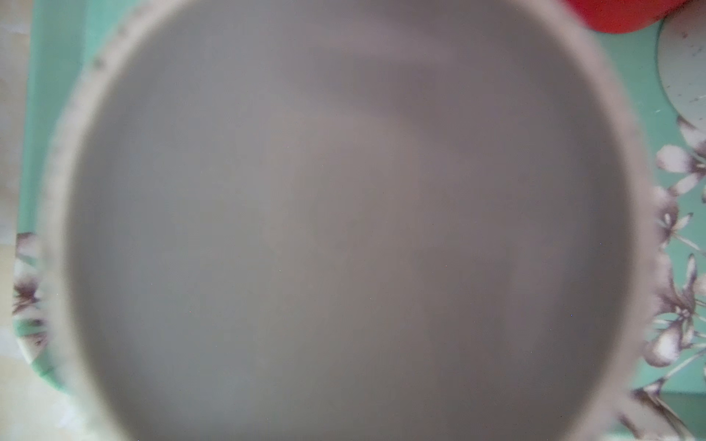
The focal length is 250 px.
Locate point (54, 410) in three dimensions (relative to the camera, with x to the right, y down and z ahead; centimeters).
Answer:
(-17.2, 11.3, 14.7)

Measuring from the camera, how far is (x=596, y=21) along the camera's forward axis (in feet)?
0.457

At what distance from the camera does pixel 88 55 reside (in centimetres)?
14.3

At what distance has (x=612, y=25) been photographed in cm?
13.9

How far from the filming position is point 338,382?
7.1 cm

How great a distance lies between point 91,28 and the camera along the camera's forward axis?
14.3 cm

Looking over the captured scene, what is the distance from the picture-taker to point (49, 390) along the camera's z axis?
14.7cm

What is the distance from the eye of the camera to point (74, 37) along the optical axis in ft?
0.460

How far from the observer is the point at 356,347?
0.111m

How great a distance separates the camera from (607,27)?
0.140 meters

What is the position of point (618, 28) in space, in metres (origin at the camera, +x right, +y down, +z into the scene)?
(0.157, -0.096, 0.140)

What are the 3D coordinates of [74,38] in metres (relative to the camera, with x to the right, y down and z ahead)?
(-0.153, -0.092, 0.141)
